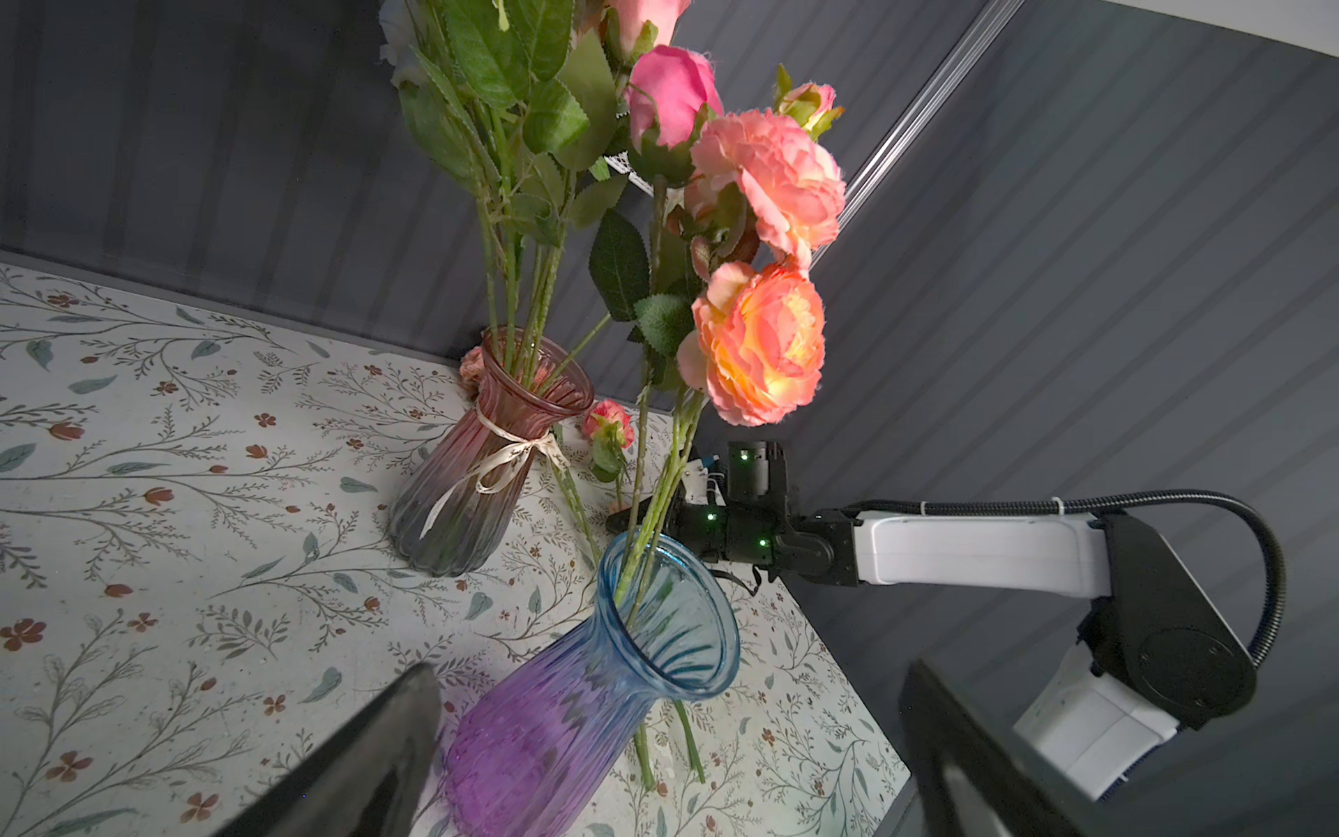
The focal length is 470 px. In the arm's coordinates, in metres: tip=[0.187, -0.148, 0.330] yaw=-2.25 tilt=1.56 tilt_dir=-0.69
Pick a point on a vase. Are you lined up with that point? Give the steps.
Vase: pixel (541, 739)
Going straight down, the gripper lands: below the picture
Gap right in the picture ≈ 0.054 m
Gap up in the picture ≈ 0.108 m
Picture right, in the arm's axes = (cos(yaw), sin(yaw)) = (cos(-2.25), sin(-2.25)) = (-0.628, -0.778)
Picture up, in the arm's axes = (-sin(yaw), cos(yaw)) = (0.778, -0.628)
Move = gap right * picture right + gap up * picture up = 0.054 * (-0.628, -0.778) + 0.108 * (0.778, -0.628) = (0.050, -0.110) m
New position = tip + move = (0.187, -0.148) + (0.050, -0.110) = (0.237, -0.258) m
Distance to move = sqrt(0.050^2 + (-0.110)^2) = 0.121 m
Lined up (within 0.02 m)? 0.121 >= 0.02, so no
